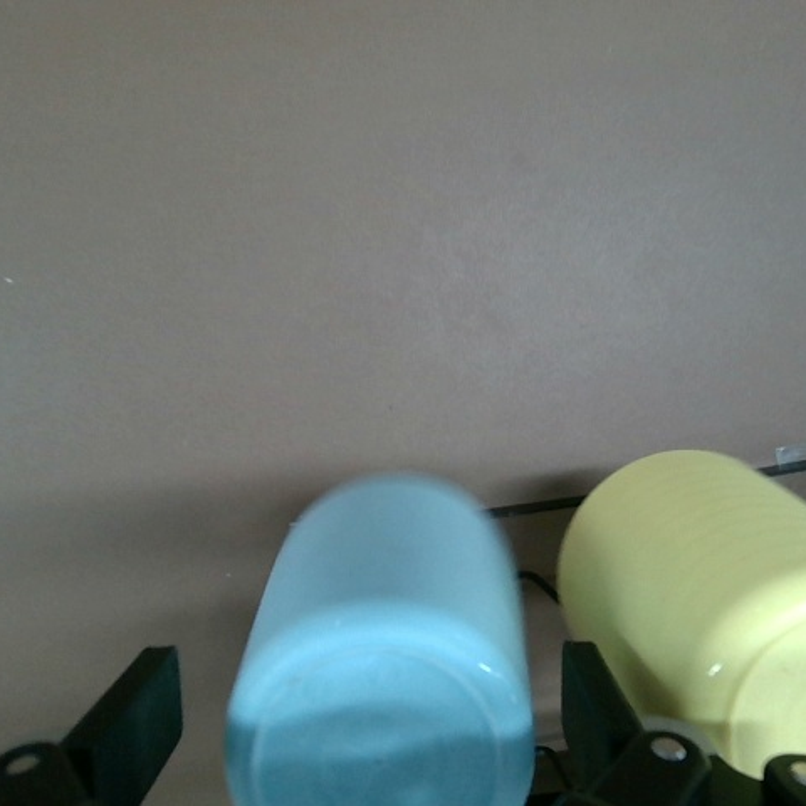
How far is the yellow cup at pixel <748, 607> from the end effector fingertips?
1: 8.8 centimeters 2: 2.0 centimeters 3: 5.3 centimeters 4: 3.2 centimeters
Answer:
1
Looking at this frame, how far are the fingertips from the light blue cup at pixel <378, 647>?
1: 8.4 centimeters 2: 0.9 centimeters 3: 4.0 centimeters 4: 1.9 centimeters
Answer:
3
